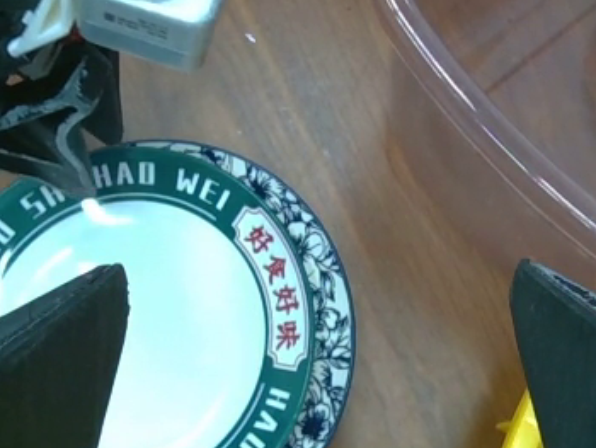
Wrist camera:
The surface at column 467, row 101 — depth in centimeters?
23 cm
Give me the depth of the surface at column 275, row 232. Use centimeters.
35 cm
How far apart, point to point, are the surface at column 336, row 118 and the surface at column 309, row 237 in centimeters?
9 cm
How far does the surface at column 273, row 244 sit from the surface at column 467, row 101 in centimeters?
15 cm
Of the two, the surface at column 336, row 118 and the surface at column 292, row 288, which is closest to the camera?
The surface at column 292, row 288
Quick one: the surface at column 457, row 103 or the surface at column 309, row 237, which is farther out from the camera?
The surface at column 309, row 237
